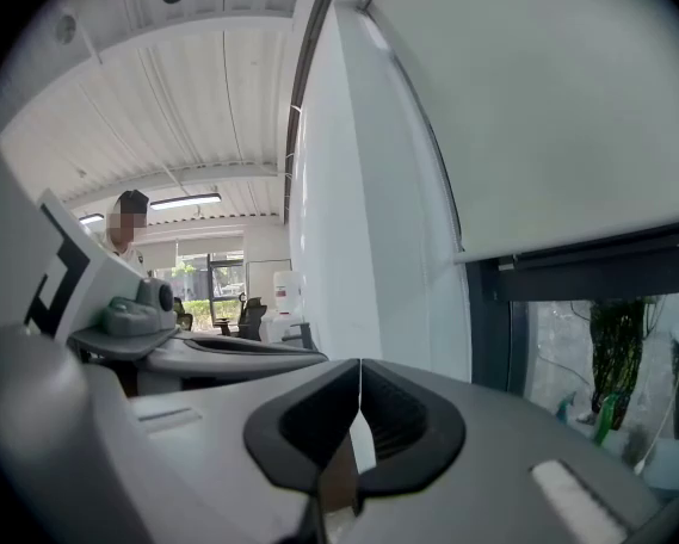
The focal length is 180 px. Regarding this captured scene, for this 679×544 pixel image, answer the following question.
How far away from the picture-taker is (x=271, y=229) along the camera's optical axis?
3943 mm

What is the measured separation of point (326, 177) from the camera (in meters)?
0.495

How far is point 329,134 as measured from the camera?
17.28 inches

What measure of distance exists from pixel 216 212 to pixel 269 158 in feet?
7.438

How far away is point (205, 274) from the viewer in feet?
12.439

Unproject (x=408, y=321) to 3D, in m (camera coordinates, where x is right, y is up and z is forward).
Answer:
(0.110, -0.080, 0.269)

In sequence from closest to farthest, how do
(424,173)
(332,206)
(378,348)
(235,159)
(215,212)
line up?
1. (378,348)
2. (424,173)
3. (332,206)
4. (235,159)
5. (215,212)

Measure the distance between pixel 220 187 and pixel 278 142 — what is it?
1.667 meters

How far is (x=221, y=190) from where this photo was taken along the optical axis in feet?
9.137

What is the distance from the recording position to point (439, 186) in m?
0.327

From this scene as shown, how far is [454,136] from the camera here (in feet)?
0.878

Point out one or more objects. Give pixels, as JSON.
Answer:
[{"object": "plant", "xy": [617, 354]}]

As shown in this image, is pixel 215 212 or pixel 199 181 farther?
pixel 215 212

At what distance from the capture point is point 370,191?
0.908 ft

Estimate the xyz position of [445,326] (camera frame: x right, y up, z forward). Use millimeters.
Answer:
(195, -101, 291)

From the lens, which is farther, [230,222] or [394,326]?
[230,222]

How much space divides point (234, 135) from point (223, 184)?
1.175m

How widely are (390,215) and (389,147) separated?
15.4cm
